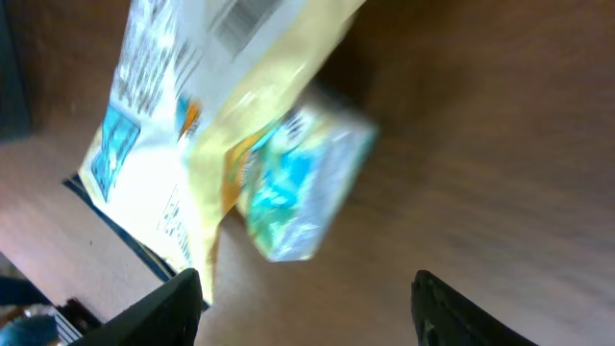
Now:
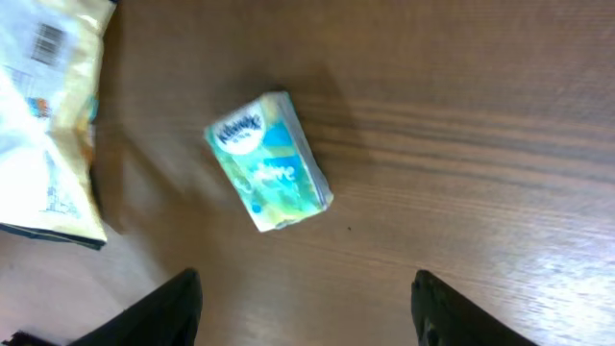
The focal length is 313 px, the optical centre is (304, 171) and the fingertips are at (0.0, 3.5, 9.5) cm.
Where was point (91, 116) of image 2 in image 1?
[261, 144]
